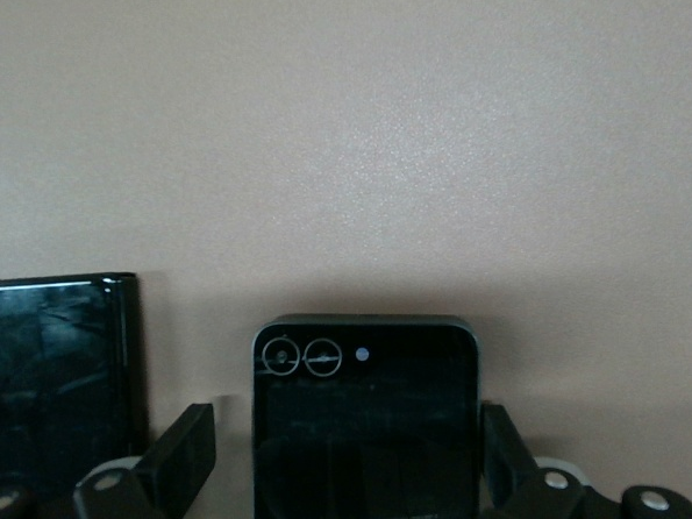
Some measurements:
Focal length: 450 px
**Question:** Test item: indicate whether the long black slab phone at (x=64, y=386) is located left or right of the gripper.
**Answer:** Left.

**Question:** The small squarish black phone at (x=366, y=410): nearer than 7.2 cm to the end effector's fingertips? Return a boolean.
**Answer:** True

